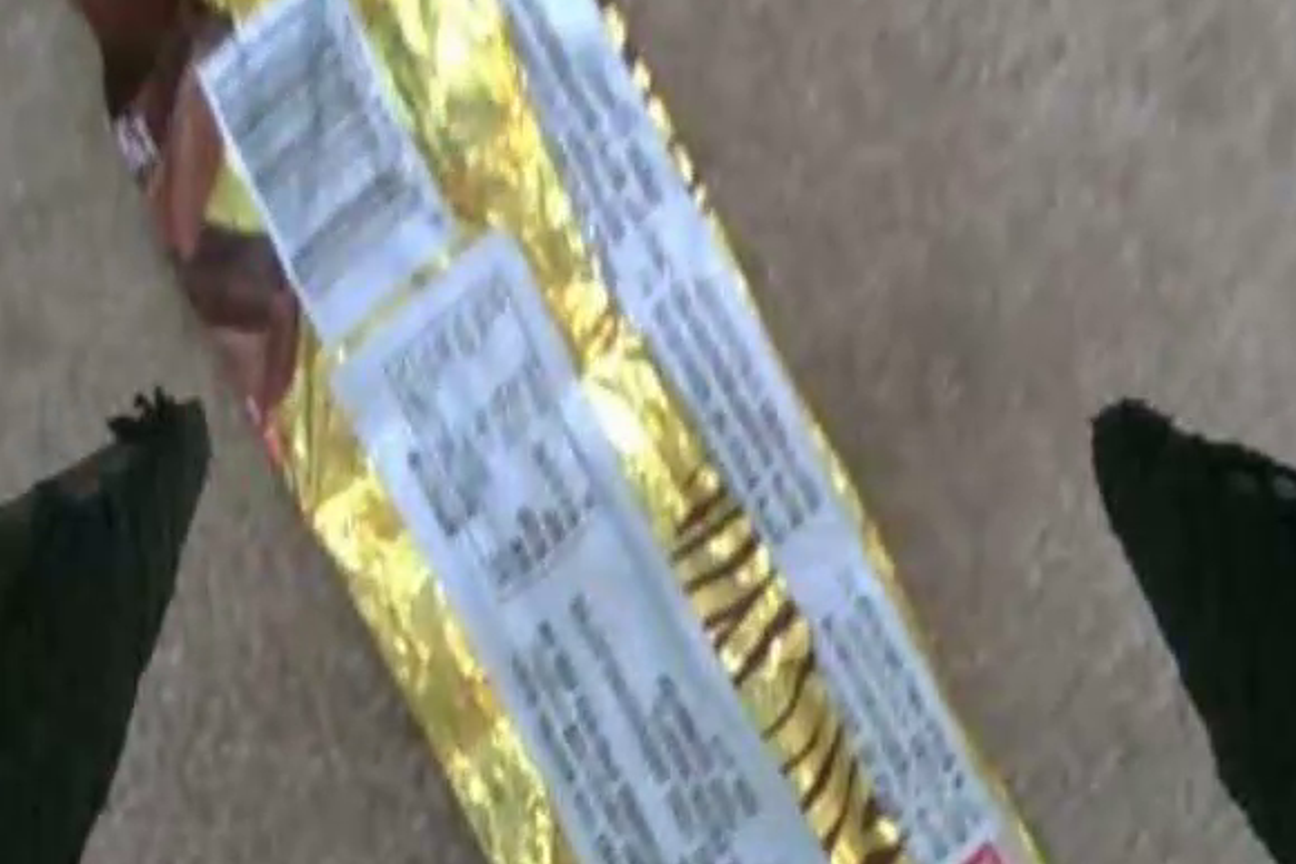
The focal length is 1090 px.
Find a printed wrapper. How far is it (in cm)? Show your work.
Location: (454, 264)
Edges: (366, 622), (802, 403)
Apparent span = sqrt((802 - 366)**2 + (622 - 403)**2) = 488 px
True span ~ 7.5 cm
Depth = focal length * true span / apparent span = 1090 * 7.5 / 488 = 16.8 cm
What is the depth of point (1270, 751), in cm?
9.6
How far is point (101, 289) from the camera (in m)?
0.175
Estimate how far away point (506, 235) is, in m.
0.176
